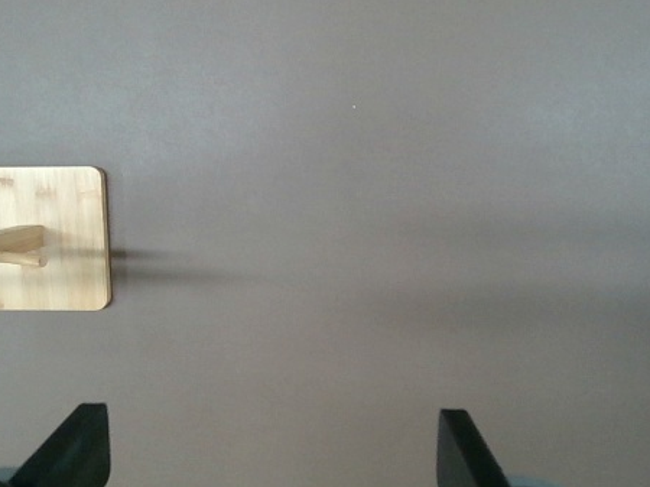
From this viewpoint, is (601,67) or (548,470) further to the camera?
(548,470)

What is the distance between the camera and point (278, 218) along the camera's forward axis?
61.3cm

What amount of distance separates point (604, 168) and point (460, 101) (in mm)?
175

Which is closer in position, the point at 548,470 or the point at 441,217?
the point at 441,217

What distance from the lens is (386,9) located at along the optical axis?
0.584 metres

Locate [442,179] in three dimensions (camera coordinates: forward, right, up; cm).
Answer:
(61.1, 12.7, 6.9)

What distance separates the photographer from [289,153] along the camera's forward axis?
1.979ft

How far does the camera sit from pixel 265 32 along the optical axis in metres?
0.585

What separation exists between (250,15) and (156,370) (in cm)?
40.5

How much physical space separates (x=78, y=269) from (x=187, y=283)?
119 millimetres

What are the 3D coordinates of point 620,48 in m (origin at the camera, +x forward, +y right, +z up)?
(0.595, 0.314, 0.208)

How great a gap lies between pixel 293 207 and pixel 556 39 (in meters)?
0.332

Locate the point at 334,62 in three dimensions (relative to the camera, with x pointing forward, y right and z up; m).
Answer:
(0.591, 0.010, 0.192)

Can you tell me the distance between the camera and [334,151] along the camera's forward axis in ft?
1.981

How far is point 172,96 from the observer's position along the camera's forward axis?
0.592 metres

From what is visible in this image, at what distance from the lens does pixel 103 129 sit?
0.595 m

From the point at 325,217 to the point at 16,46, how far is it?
1.243 feet

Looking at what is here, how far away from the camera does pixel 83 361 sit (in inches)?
24.83

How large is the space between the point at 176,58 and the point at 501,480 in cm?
56.4

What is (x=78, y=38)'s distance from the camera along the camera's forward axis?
58.1 centimetres
